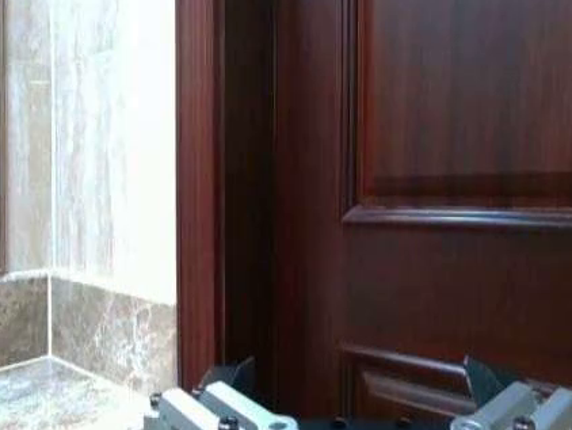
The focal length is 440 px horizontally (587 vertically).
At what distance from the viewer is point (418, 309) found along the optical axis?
52.0 cm

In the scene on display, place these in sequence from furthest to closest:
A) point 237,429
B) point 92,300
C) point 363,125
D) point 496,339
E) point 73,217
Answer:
point 73,217 → point 92,300 → point 363,125 → point 496,339 → point 237,429

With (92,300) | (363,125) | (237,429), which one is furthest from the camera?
(92,300)

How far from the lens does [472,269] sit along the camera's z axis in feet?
1.568

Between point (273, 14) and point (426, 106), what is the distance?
10.33 inches

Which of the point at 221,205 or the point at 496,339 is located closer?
the point at 496,339

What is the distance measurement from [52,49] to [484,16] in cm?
77.5

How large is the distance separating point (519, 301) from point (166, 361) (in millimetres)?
469

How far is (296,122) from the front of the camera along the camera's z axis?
637 millimetres

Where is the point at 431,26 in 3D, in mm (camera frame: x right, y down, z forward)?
(173, -168, 508)

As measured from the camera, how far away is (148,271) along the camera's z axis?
2.260 feet

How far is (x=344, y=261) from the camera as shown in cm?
58.7

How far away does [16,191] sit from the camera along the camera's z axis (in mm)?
830

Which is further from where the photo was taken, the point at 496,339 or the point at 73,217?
the point at 73,217

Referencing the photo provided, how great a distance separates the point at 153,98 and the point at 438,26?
0.419 meters

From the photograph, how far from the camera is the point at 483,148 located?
471 mm

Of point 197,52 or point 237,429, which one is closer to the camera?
point 237,429

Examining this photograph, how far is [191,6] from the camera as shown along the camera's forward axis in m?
0.596

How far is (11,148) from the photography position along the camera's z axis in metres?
0.822

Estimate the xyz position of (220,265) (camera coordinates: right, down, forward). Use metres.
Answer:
(-0.085, 0.049, 0.593)

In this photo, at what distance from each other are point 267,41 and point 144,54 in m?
0.197

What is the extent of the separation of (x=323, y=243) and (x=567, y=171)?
0.309 metres

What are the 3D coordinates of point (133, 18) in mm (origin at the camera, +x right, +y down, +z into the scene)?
(-236, -231, 722)
